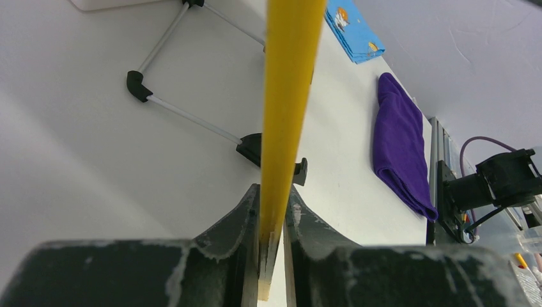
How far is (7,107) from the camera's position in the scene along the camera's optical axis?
15.8cm

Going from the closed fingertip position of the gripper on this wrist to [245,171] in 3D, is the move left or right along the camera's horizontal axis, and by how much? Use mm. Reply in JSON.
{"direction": "left", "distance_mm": 25}

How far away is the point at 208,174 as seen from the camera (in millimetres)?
224

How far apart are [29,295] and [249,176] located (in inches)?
8.75

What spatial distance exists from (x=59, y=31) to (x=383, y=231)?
1.258ft

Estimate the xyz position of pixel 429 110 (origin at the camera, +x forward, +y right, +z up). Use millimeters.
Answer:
(782, 440, 124)

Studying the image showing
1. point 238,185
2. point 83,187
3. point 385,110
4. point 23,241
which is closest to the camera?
point 23,241

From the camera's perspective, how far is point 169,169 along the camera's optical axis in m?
0.205

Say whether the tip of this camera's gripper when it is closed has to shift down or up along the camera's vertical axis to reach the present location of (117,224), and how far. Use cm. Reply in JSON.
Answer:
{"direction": "down", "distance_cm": 2.5}

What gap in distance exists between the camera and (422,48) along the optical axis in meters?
0.704

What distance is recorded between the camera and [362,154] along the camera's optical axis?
404mm

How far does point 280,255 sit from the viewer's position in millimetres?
233

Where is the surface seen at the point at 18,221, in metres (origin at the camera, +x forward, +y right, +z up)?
(0.140, -0.132, -0.034)

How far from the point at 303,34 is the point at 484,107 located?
0.879m

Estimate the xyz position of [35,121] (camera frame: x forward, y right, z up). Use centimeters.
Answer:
(16.3, -14.3, 2.0)

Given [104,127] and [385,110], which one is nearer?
[104,127]

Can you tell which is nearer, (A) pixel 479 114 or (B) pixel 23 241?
(B) pixel 23 241

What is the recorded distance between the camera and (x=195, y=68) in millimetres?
264

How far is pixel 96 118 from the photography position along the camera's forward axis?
0.187 m

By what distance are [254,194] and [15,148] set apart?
0.140 m

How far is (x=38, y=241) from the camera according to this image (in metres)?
0.142

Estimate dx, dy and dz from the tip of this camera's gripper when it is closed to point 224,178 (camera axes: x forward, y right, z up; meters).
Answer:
(0.083, -0.041, -0.001)

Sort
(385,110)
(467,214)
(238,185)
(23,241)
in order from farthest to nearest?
(467,214)
(385,110)
(238,185)
(23,241)

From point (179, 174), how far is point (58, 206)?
7.5 centimetres

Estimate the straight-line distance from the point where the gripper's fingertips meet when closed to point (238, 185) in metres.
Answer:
0.094

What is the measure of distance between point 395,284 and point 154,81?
0.788 ft
